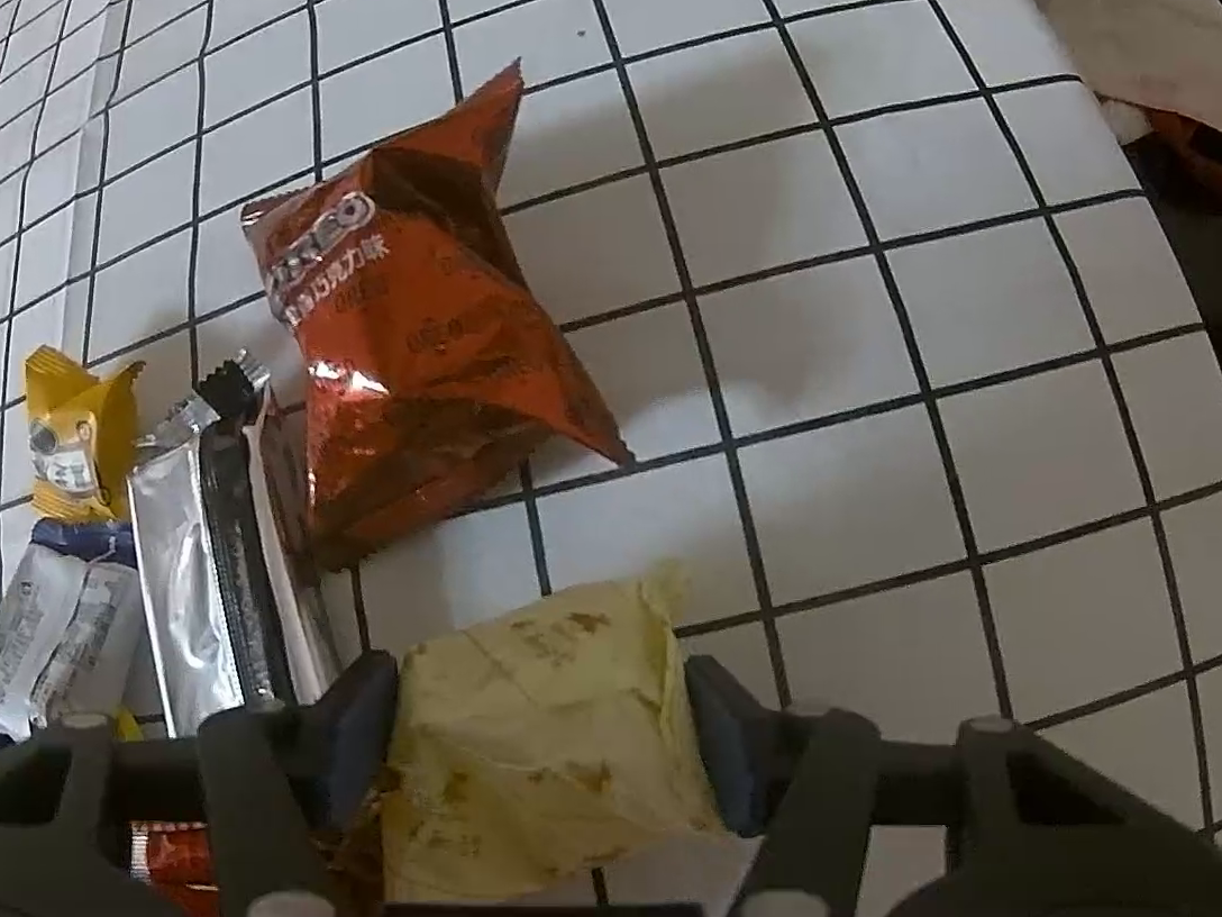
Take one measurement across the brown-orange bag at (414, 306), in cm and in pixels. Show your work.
True span ≈ 7.8 cm
Opposite edges: (370, 151), (470, 497)
Span in the image = √((470 − 370)² + (497 − 151)²) = 360 px
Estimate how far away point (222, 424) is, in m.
0.202
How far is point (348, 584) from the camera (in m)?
0.203
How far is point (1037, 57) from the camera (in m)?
0.180
